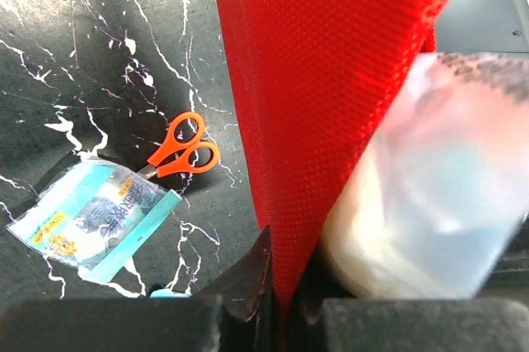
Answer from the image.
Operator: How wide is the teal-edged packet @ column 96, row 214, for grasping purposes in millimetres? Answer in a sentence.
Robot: The physical width of the teal-edged packet @ column 96, row 214 comes out to 67 mm.
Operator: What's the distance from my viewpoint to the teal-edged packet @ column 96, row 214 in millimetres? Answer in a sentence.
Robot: The teal-edged packet @ column 96, row 214 appears at a camera distance of 219 mm.
